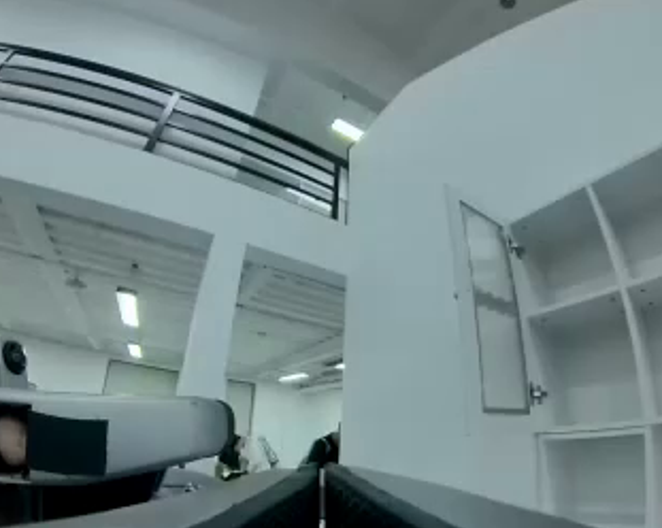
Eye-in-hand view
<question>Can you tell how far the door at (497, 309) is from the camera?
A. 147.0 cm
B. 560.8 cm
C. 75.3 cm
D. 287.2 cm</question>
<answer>C. 75.3 cm</answer>
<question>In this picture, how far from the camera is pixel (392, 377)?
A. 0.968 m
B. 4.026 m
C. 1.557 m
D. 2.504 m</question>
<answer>C. 1.557 m</answer>
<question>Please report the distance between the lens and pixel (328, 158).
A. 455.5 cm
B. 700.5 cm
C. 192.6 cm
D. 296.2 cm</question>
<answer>D. 296.2 cm</answer>
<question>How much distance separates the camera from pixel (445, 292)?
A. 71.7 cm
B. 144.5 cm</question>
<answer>B. 144.5 cm</answer>
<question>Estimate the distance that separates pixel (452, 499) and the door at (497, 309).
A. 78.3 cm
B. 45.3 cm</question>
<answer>A. 78.3 cm</answer>
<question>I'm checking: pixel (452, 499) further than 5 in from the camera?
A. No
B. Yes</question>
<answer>A. No</answer>
